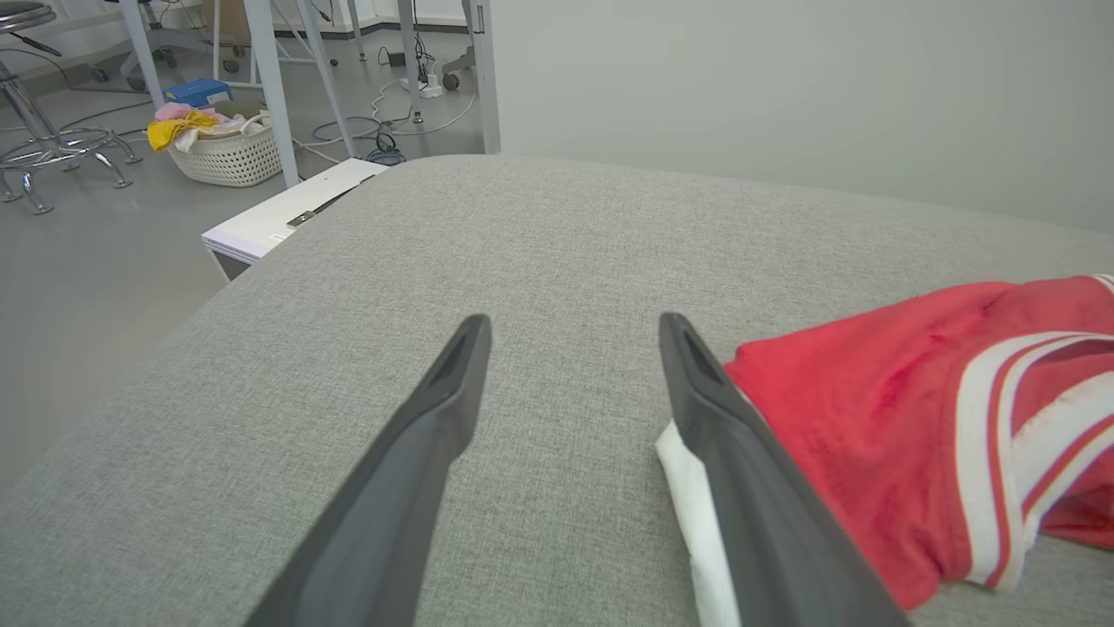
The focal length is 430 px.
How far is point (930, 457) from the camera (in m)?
0.151
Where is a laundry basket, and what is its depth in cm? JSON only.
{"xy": [230, 159], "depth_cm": 107.0}
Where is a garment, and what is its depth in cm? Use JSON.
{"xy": [934, 401], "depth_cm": 16.0}
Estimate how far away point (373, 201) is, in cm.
37.3
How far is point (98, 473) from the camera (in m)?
0.187
